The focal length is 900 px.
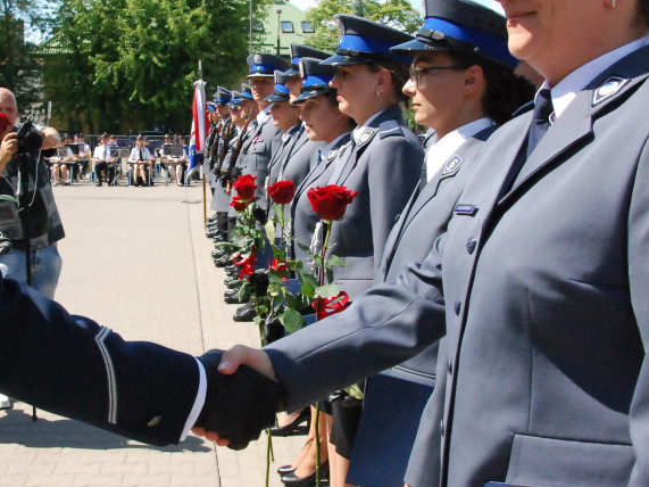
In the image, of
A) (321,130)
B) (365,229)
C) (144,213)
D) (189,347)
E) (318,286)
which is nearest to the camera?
(318,286)

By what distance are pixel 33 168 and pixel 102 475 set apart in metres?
2.02

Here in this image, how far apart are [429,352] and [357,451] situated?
458mm

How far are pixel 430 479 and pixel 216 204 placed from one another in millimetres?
10350

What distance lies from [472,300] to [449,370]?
217 mm

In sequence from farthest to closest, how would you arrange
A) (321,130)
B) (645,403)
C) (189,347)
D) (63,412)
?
1. (189,347)
2. (321,130)
3. (63,412)
4. (645,403)

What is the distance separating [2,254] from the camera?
554cm

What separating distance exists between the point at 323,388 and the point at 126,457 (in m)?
3.12

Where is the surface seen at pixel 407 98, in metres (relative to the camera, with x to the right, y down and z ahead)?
(0.40, -0.71, 4.39)

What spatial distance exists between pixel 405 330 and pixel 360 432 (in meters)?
0.37

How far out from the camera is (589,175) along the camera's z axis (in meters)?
1.57

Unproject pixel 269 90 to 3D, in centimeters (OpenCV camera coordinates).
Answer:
(-65, -182, 1058)

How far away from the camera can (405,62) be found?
432cm

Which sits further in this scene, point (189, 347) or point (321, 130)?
point (189, 347)

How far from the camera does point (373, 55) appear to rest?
425cm

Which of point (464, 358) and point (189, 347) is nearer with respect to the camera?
point (464, 358)

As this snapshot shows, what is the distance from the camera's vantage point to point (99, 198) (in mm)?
22519

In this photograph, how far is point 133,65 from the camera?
147 ft

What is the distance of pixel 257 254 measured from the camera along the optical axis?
4800mm

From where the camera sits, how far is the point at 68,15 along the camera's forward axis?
49361 millimetres

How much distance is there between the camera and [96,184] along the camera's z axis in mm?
28652

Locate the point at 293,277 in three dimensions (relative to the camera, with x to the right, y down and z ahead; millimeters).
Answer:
(-125, 133, 3603)

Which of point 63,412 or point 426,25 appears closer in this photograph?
point 63,412
